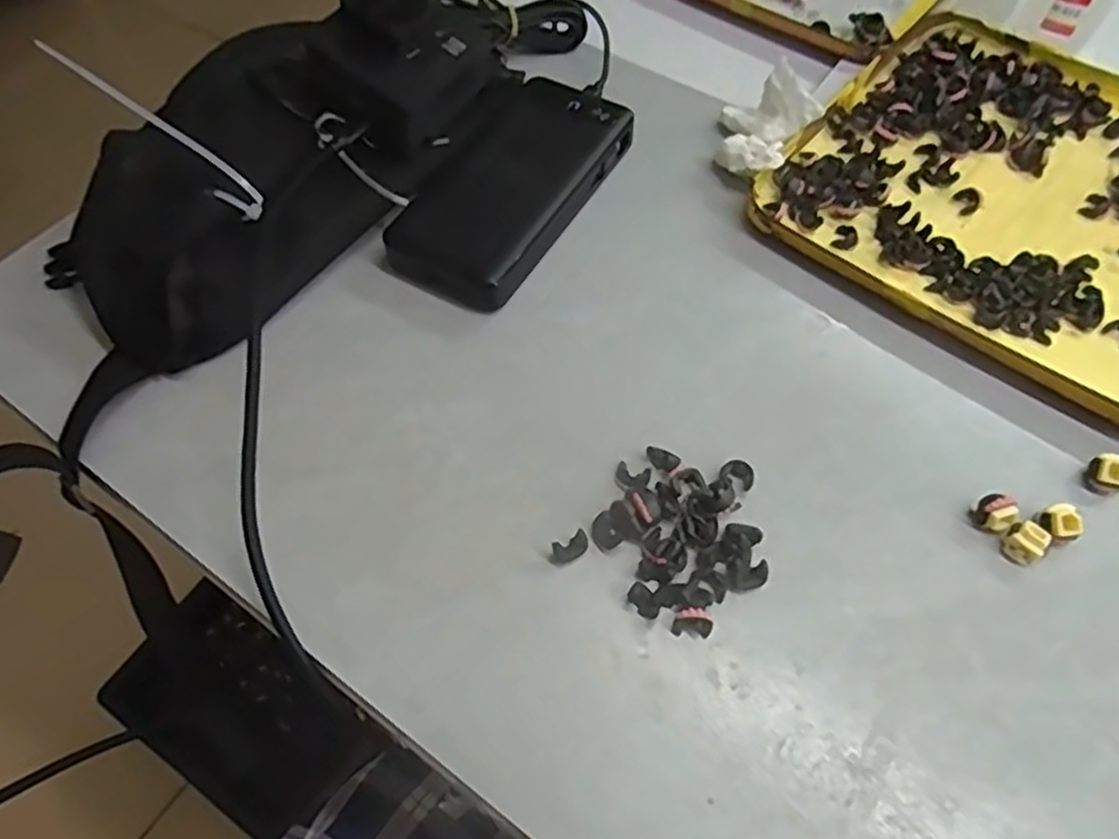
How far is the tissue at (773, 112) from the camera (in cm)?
43.1
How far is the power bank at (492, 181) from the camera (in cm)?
42.1
